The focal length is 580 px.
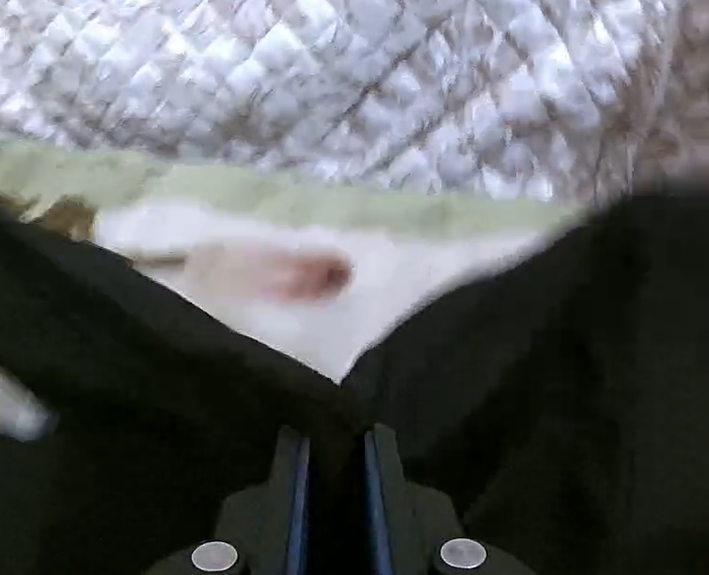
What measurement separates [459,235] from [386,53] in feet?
0.452

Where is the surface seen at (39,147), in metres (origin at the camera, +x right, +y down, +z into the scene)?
(-0.280, -0.127, 0.452)

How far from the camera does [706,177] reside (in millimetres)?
382

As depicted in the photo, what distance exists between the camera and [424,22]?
362 millimetres

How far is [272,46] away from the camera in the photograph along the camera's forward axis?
392 millimetres

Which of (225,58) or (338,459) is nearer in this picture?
(338,459)

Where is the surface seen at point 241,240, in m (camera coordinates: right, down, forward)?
(-0.071, -0.030, 0.358)

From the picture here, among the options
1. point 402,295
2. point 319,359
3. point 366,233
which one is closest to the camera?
point 319,359

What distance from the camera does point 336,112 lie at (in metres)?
0.418

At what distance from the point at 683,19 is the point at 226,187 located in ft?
1.116

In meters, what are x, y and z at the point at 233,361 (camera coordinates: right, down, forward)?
(-0.030, 0.018, 0.140)

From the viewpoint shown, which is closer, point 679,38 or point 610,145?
point 679,38

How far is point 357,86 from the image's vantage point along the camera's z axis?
401 mm

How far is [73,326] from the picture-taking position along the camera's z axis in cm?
14.6

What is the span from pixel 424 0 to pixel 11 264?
307 mm

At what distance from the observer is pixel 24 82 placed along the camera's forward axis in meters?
0.459

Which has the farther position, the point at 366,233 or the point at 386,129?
the point at 386,129

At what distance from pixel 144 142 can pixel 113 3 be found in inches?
4.98

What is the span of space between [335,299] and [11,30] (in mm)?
412

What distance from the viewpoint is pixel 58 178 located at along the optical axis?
423mm

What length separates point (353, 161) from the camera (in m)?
0.443

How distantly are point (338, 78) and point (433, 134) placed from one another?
82 millimetres

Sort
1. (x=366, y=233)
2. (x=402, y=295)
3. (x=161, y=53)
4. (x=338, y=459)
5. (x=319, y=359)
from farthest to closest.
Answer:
(x=161, y=53), (x=366, y=233), (x=402, y=295), (x=319, y=359), (x=338, y=459)
